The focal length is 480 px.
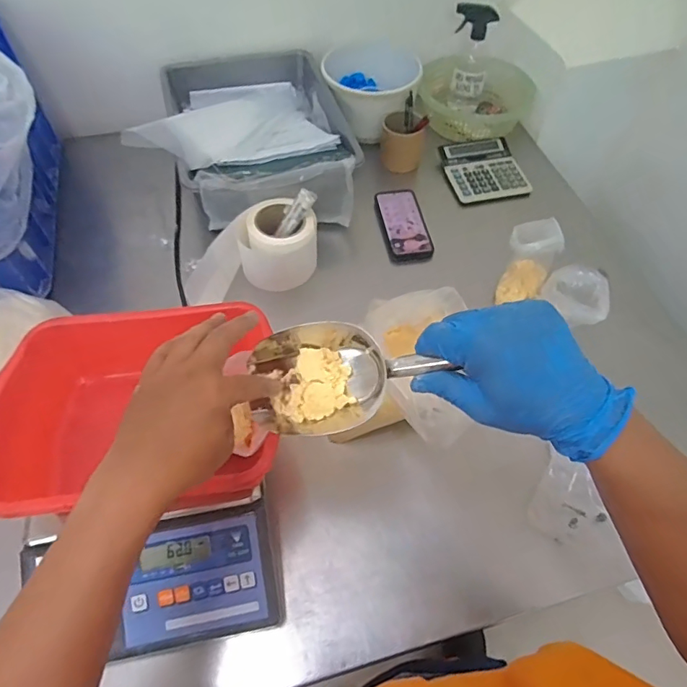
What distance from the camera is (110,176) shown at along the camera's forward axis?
977 millimetres

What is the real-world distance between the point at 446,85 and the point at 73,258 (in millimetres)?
866

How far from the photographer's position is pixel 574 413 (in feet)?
1.028

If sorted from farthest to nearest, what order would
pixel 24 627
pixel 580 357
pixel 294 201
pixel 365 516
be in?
pixel 294 201 → pixel 365 516 → pixel 580 357 → pixel 24 627

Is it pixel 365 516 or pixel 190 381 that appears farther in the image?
pixel 365 516

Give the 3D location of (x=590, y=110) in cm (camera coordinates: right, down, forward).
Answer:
(51.0, -48.1, 99.0)

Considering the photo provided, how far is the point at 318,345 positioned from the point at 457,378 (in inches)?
5.47

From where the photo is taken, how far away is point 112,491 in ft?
1.035

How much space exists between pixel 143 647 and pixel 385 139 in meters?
0.914

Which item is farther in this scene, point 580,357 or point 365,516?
point 365,516

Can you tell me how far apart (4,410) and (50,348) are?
0.086 metres

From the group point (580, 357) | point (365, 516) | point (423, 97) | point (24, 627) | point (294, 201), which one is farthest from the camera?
point (423, 97)

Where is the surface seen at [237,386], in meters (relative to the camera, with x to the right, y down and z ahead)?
(-0.085, 0.034, 0.385)

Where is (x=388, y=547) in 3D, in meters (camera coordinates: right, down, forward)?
(0.057, 0.256, 0.602)

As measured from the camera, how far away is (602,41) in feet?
3.091

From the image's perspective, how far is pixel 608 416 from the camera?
31.3 centimetres

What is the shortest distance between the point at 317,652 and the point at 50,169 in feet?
3.170

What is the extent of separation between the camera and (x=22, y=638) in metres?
0.273

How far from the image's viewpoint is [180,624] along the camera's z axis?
50.4 centimetres

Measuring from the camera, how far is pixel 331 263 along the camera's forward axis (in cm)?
94.0

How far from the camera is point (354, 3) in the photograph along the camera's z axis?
3.488 feet

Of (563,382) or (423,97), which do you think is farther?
(423,97)

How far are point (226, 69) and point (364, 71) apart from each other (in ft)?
1.065
